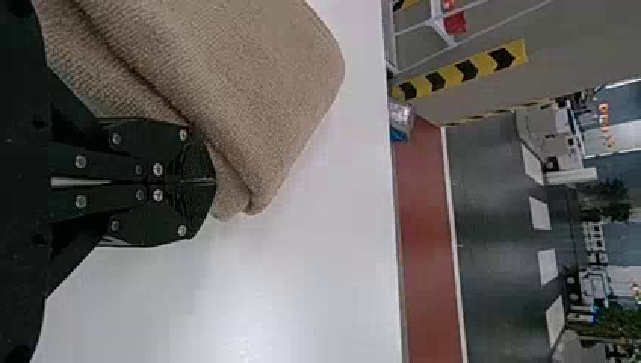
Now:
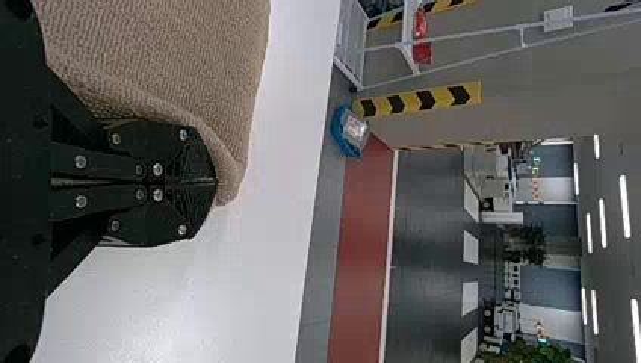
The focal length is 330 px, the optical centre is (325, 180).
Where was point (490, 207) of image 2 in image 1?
[555, 168]
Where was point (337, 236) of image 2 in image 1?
[398, 222]
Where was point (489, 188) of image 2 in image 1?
[550, 147]
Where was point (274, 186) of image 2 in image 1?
[359, 188]
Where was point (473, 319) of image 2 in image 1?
[555, 289]
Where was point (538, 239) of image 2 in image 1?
[619, 193]
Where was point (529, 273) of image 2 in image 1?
[614, 231]
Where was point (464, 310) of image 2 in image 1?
[544, 281]
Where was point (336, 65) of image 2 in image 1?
hidden
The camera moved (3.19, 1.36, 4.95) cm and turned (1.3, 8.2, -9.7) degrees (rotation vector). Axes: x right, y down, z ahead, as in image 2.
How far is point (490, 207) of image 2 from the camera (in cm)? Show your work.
Same point in image 1: (555, 168)
Lens distortion: small
Without the rotation = (555, 168) rotated by (-1.3, -8.2, 9.7) degrees = (489, 208)
Parallax in x = 489 − 490 = -1 px, too small to triangulate
Depth by eye ≈ 803.2 cm
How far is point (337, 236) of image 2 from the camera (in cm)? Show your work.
Same point in image 1: (398, 222)
Lens distortion: small
Without the rotation = (398, 222) rotated by (-1.3, -8.2, 9.7) degrees = (341, 236)
Parallax in x = 341 − 337 = 4 px, too small to triangulate
Depth by eye ≈ 216.5 cm
